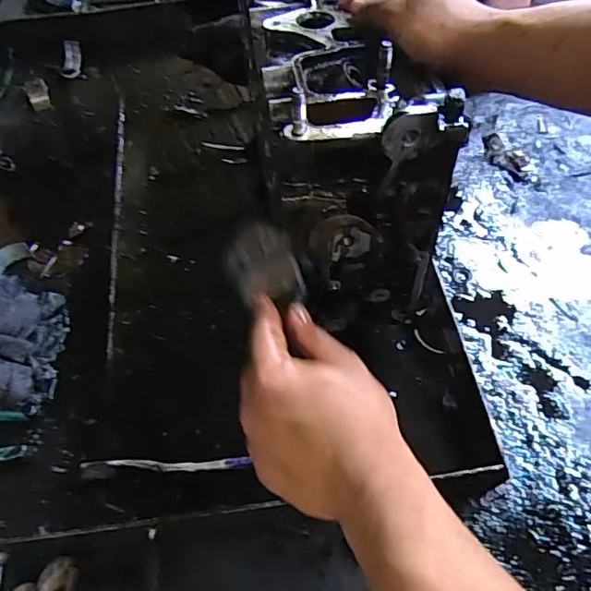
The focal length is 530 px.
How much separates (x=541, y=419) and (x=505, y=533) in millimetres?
116

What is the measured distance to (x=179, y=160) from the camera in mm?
708

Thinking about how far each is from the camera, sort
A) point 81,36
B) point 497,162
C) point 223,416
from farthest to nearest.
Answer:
point 81,36, point 497,162, point 223,416

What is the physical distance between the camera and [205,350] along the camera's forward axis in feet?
1.769

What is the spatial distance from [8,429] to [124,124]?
0.449 m

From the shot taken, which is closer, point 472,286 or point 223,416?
point 223,416

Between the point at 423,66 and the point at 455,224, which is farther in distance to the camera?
the point at 455,224

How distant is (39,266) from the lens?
0.615 metres

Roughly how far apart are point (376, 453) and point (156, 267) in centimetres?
40.7

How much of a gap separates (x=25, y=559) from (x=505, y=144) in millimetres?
714

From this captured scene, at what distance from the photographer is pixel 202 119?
74.8 centimetres

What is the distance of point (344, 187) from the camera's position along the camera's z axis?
370 mm

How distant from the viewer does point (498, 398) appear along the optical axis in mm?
515

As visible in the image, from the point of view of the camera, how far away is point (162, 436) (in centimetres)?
49.5

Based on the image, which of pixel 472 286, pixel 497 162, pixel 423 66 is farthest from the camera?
pixel 497 162

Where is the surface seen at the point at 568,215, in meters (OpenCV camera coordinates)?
(0.336, -0.098, 0.647)

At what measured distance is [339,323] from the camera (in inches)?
18.46

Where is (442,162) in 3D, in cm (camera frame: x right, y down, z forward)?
(9.7, -8.7, 34.5)

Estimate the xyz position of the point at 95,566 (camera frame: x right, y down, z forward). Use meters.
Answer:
(-0.165, 0.224, 0.435)

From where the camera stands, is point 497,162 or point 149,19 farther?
point 149,19

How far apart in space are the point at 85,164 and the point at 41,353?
0.964 ft

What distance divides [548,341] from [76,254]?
53.7 cm

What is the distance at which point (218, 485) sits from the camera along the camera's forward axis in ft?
1.530
